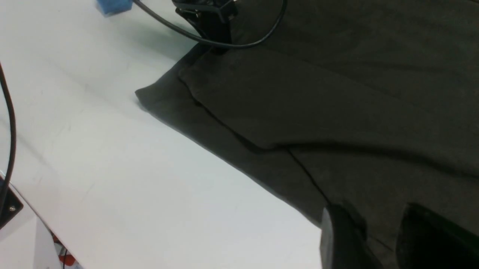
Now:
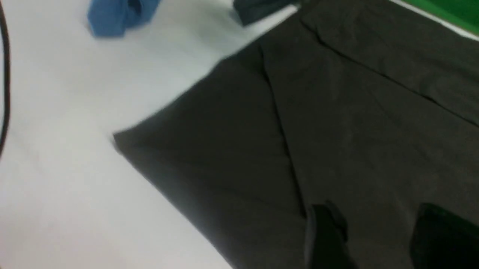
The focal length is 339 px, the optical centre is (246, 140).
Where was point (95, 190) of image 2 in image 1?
[126, 147]
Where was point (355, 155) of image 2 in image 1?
[381, 65]
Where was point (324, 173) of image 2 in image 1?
[350, 88]
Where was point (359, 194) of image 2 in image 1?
[392, 100]
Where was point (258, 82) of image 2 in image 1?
[268, 22]
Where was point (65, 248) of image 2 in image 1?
[106, 202]
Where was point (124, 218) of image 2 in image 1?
[157, 167]
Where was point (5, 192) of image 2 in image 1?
[45, 165]
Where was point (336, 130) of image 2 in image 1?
[357, 47]
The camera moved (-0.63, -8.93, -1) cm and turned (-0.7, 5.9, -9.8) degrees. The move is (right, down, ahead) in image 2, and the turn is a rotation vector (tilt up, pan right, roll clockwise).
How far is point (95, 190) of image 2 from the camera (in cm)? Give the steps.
Same point in image 1: (126, 147)
Lens distortion: small
Corrected for the turn = (126, 147) rotated by (0.7, -5.9, 9.8) degrees = (86, 119)
Disparity in y = 119 − 190 = -71 px
Pixels from centre = 119 − 140 = -21 px
Depth = (focal length × move down − pixels from centre × move ahead) / disparity = (339 × (-8.93) − (-21) × (-1)) / (-71) = (-3027.27 − 21) / (-71) = -3048.27 / (-71) = 42.9 cm
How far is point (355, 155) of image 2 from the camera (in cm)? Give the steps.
Same point in image 1: (381, 65)
Lens distortion: small
Corrected for the turn = (381, 65) rotated by (0.7, -5.9, 9.8) degrees = (353, 84)
Disparity in y = 84 − 155 = -71 px
Pixels from centre = 84 − 140 = -56 px
Depth = (focal length × move down − pixels from centre × move ahead) / disparity = (339 × (-8.93) − (-56) × (-1)) / (-71) = (-3027.27 − 56) / (-71) = -3083.27 / (-71) = 43.4 cm
